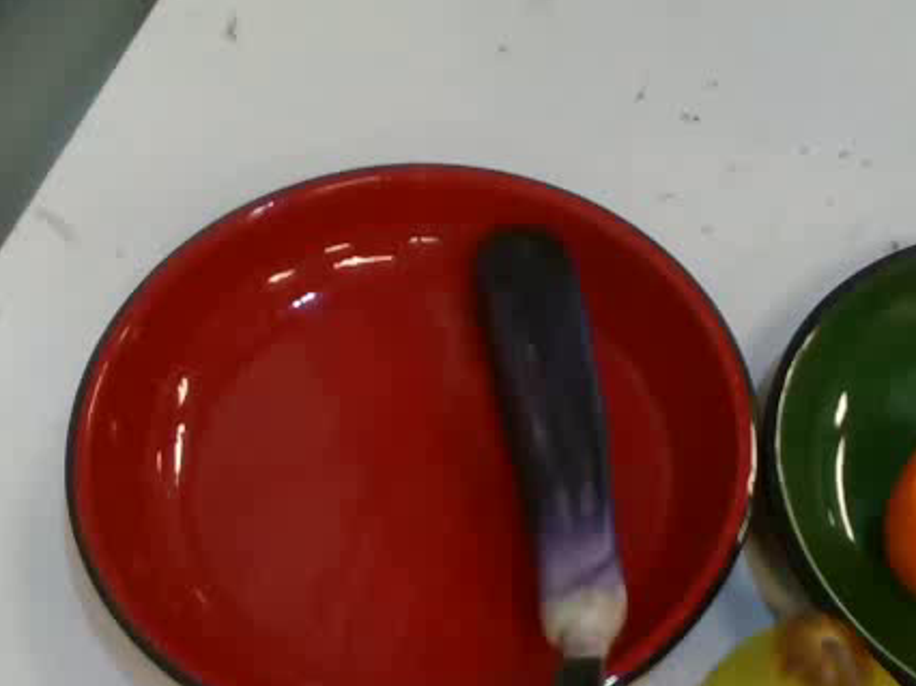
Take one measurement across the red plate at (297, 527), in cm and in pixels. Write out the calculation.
True span ≈ 23.7 cm
Opposite edges: (69, 456), (753, 456)
Span in the image = 753 − 69 = 684 px
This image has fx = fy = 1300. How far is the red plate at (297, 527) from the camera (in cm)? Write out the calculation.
Distance = focal length × true span / span in the image = 1300 × 23.7 / 684 = 45.0 cm
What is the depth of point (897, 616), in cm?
47.4
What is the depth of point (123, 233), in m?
0.539
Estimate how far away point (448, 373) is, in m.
0.514
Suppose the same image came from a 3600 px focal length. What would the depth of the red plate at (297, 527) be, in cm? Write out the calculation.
Distance = focal length × true span / span in the image = 3600 × 23.7 / 684 = 124.7 cm
